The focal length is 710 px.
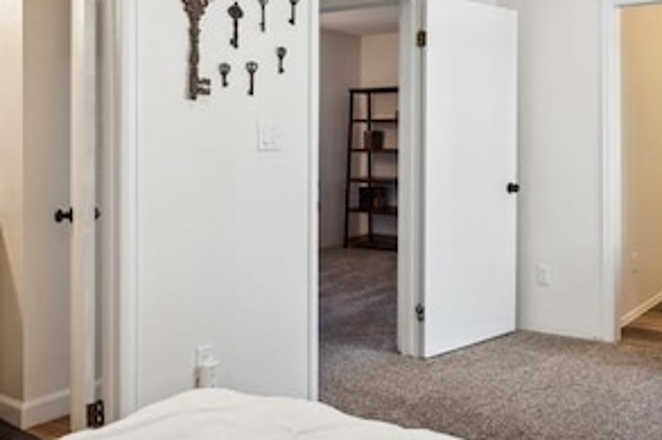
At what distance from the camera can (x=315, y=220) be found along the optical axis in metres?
3.54

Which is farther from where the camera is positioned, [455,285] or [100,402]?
[455,285]

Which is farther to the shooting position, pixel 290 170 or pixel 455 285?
pixel 455 285

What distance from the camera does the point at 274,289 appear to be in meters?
3.34

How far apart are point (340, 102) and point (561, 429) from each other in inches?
242

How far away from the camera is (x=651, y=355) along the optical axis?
3957mm

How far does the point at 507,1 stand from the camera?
457 centimetres

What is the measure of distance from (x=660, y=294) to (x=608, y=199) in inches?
59.1

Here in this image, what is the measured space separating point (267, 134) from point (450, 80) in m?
1.36

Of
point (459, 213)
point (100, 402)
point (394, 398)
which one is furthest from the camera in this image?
point (459, 213)

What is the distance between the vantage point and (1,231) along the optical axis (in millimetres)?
3710

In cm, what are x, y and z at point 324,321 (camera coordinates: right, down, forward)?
(-1, 69, 517)

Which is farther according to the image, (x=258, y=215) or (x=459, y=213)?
(x=459, y=213)

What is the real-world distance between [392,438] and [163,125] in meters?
1.73

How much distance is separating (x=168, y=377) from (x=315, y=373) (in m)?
0.74

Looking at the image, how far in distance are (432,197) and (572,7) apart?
155cm

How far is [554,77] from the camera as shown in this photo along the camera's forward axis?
14.4 feet

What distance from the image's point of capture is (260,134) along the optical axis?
3220 millimetres

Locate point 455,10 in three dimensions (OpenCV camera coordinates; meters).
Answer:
(0.73, -1.25, 4.09)

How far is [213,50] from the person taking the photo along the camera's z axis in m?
3.02

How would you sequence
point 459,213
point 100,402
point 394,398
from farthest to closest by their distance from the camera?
point 459,213 → point 394,398 → point 100,402

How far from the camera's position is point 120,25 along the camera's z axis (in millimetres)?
2758

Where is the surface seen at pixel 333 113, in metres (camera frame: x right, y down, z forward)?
(0.05, -1.27, 8.56)
